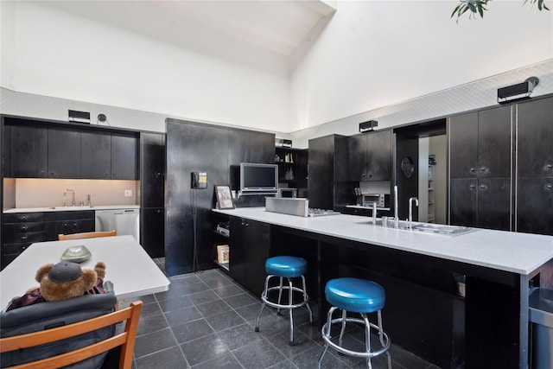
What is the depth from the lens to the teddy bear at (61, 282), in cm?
90.9
